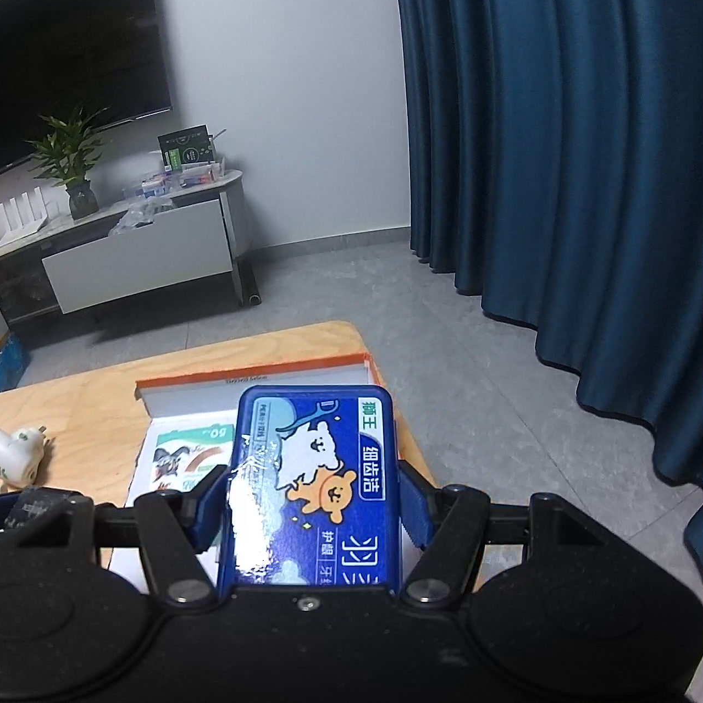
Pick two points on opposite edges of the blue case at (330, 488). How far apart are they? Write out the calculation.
Actual size: about 5.0 cm
Edges: (229, 488), (398, 488)
Apparent size = 398 - 229 = 169 px
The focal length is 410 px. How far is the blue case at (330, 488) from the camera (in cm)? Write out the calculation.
Distance = focal length * actual size / apparent size = 410 * 5.0 / 169 = 12.1 cm
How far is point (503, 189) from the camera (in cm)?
92.9
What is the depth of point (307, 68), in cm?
121.7
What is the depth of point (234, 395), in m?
0.382
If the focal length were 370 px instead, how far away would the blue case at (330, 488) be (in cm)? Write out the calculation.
Distance = focal length * actual size / apparent size = 370 * 5.0 / 169 = 10.9 cm
